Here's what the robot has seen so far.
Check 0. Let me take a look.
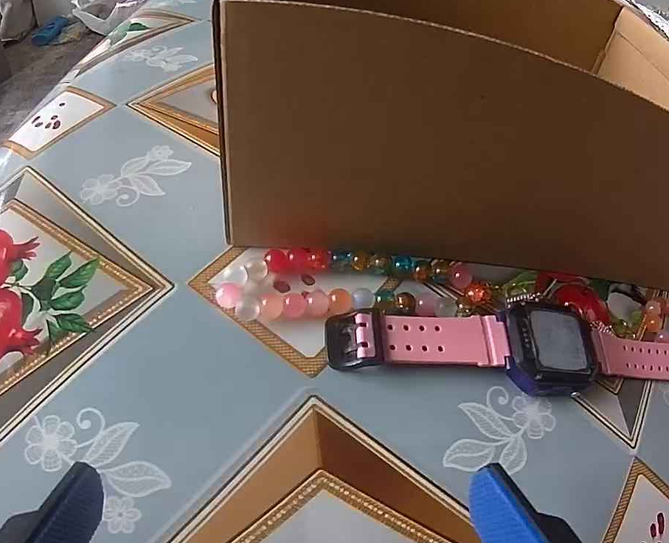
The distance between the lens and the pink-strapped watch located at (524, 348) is 179 mm.
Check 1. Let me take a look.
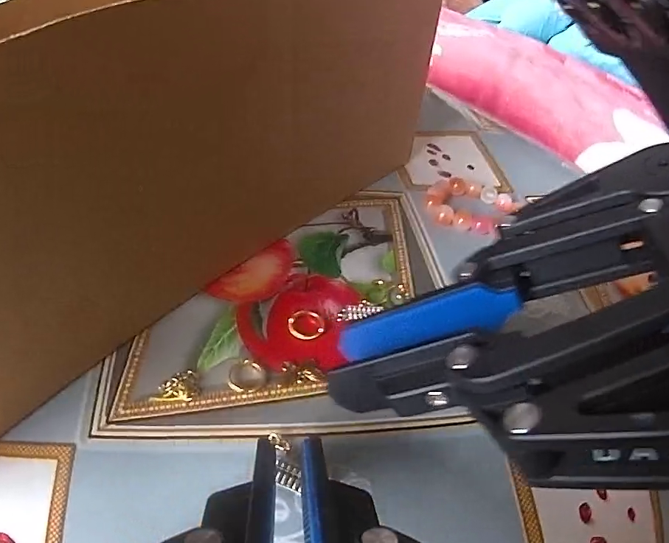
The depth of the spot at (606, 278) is 124 mm.
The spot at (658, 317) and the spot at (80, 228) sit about 143 mm from each other.
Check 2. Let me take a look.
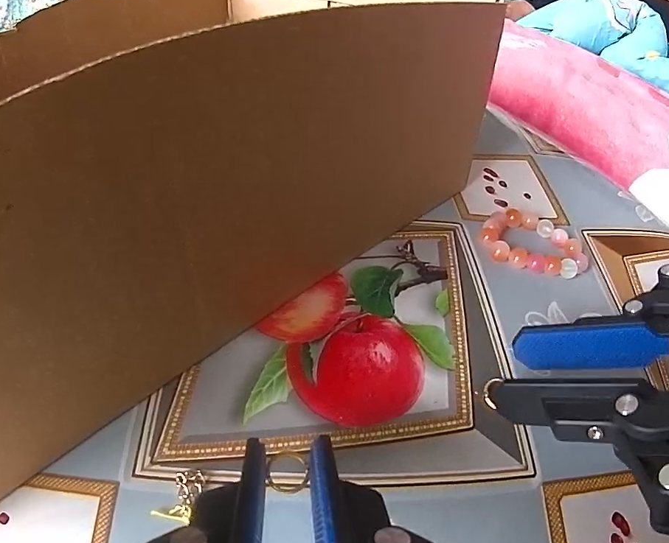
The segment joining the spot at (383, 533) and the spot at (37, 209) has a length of 97 mm.
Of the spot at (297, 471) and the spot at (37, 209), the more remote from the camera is the spot at (297, 471).
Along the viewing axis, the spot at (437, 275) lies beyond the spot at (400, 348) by 31 mm.
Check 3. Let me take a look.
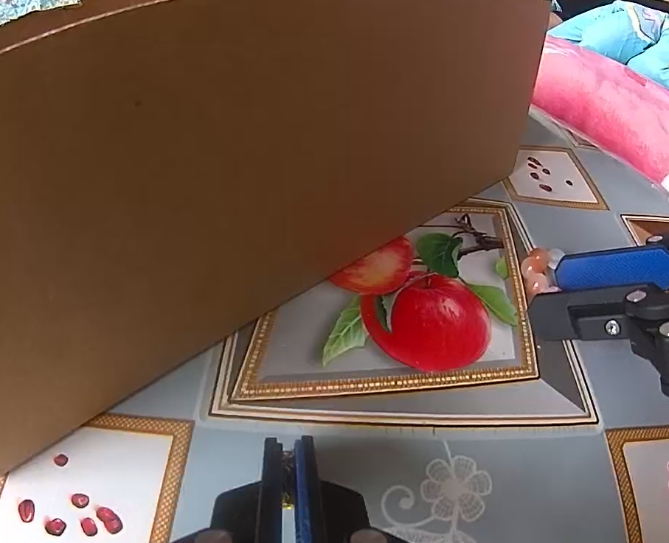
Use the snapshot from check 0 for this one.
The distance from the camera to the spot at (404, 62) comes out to 141 mm.
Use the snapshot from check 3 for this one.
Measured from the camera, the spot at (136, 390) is 136 mm away.
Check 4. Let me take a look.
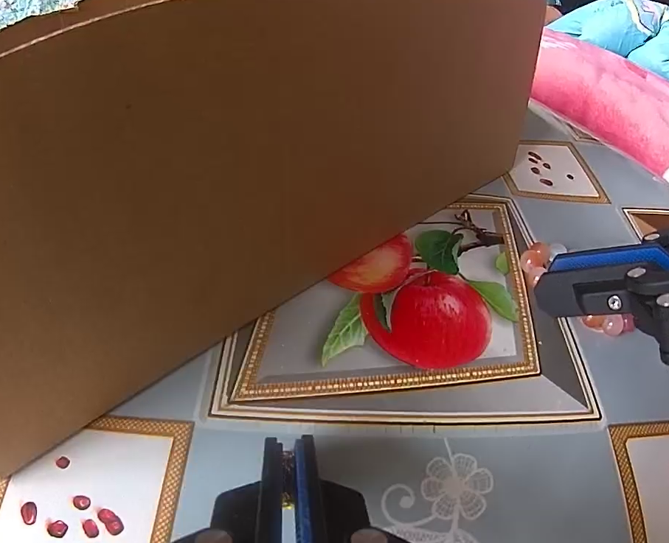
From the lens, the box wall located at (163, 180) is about 104 mm away.
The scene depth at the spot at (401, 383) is 146 mm.
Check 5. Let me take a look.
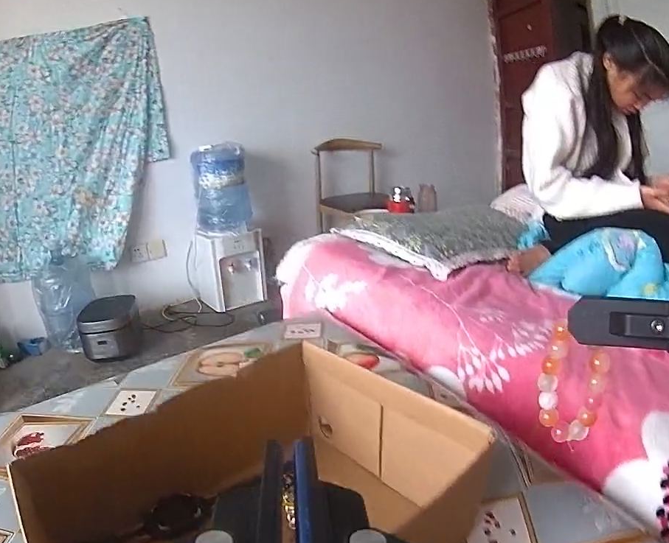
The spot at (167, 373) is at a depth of 612 mm.
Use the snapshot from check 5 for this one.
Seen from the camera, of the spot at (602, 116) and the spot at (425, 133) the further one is the spot at (425, 133).
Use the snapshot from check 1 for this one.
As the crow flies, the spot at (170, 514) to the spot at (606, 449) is 114 mm.
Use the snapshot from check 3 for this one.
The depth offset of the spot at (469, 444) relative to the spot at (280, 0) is 35 mm.
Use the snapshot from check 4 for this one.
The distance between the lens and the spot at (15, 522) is 98 mm.
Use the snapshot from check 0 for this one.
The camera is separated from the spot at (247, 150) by 164 mm.
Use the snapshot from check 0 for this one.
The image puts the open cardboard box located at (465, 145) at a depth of 173 mm.
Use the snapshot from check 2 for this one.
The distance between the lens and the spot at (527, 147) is 293 mm.
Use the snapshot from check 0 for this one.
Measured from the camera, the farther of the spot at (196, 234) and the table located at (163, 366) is the spot at (196, 234).
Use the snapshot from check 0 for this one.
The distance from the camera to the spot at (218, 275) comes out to 195 mm.
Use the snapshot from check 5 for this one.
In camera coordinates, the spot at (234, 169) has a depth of 1966 mm.
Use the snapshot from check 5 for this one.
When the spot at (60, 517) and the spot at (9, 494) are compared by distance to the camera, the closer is the spot at (60, 517).
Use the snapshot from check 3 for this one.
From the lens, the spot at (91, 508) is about 105 mm away.
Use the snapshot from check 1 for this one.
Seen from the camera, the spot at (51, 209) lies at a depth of 101 mm.
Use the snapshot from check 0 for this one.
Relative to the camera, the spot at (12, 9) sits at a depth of 1218 mm.
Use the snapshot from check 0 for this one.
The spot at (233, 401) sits 161 mm from the camera.
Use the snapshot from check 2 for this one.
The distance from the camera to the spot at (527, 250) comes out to 218 mm.
